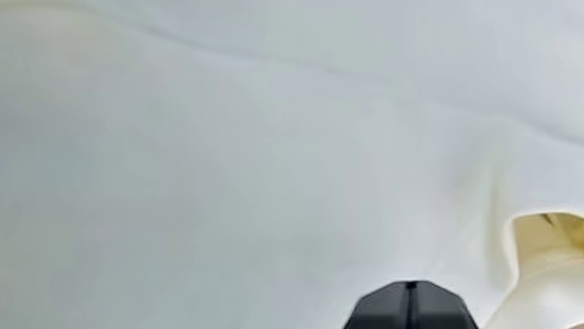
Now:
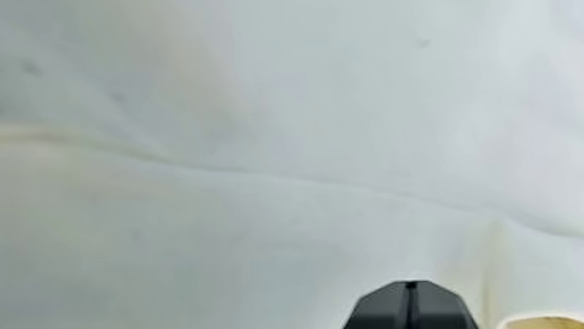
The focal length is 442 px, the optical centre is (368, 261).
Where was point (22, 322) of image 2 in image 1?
[23, 145]
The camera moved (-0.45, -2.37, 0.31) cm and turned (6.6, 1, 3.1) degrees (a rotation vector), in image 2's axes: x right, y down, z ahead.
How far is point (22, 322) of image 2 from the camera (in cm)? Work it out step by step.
Same point in image 1: (23, 145)
Lens distortion: small
Corrected for the turn = (23, 145) rotated by (-6.6, -1, -3.1) degrees = (13, 216)
Disparity in y = 216 − 322 = -106 px
Pixels from centre = 216 − 261 = -45 px
Depth = (focal length × move down − pixels from centre × move ahead) / disparity = (442 × (-2.37) − (-45) × 0.31) / (-106) = (-1047.54 − (-13.95)) / (-106) = -1033.59 / (-106) = 9.8 cm
